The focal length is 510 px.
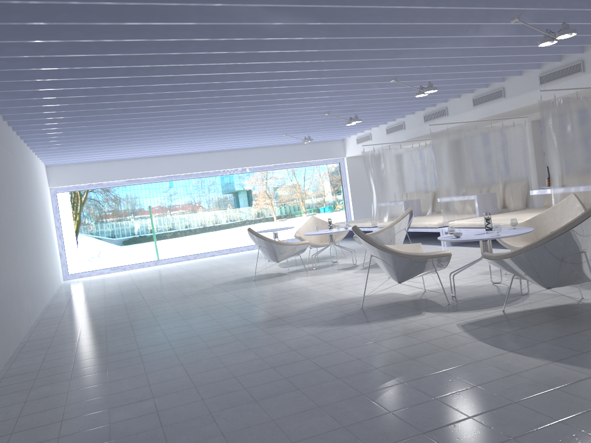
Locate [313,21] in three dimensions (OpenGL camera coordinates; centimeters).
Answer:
(15, 162, -413)

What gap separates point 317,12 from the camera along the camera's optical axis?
4.15m

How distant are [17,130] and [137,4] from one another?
407 centimetres

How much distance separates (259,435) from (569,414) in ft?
4.43

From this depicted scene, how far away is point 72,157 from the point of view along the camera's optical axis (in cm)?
992

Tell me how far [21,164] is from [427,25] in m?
5.65

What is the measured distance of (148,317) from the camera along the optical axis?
557 centimetres

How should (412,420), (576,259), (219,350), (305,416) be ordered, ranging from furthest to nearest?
(219,350)
(576,259)
(305,416)
(412,420)

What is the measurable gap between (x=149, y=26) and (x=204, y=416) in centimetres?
296

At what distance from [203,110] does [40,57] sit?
10.1 ft

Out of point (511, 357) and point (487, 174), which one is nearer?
point (511, 357)

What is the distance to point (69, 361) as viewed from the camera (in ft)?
13.5

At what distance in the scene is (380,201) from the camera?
10.4 meters

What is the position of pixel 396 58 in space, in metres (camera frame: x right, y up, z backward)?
(1.11, 1.79, -5.63)

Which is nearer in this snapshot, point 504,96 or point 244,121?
point 504,96

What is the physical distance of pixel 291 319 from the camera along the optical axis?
4597 mm

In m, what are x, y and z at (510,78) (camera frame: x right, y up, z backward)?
(3.28, 2.18, -7.81)

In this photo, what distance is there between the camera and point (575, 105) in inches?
249

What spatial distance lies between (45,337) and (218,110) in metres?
3.81

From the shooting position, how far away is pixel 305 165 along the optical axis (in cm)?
1296

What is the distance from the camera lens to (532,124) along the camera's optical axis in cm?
881

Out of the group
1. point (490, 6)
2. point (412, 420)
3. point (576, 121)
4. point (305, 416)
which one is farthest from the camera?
point (576, 121)

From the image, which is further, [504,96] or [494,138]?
[494,138]
